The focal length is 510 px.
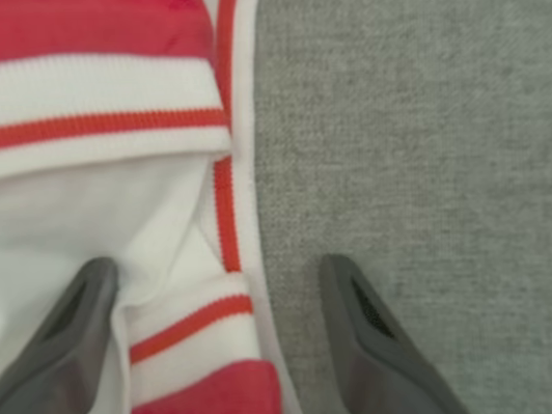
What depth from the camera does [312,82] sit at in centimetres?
10.1

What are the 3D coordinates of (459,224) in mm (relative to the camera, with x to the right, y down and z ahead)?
(33, 3, 98)

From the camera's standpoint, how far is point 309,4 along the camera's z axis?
10.3 centimetres

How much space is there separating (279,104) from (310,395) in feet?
0.18

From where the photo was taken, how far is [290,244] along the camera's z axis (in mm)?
97

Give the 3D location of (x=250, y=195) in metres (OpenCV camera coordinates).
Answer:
(-0.005, -0.002, 0.097)

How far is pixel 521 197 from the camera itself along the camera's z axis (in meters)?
0.10

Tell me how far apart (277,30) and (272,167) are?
27 millimetres

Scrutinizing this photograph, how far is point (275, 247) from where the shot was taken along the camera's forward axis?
97mm

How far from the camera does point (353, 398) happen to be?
8.5cm

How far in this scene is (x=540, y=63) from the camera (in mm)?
103

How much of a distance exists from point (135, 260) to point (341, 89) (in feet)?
0.17

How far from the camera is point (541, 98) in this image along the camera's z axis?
102mm

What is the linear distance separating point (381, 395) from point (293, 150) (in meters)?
0.05

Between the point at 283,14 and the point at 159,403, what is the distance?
0.256 feet

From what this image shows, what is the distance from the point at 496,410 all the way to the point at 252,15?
3.37 inches

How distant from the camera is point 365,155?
9.9 cm

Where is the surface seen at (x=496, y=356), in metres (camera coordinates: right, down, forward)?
(0.039, 0.027, 0.096)
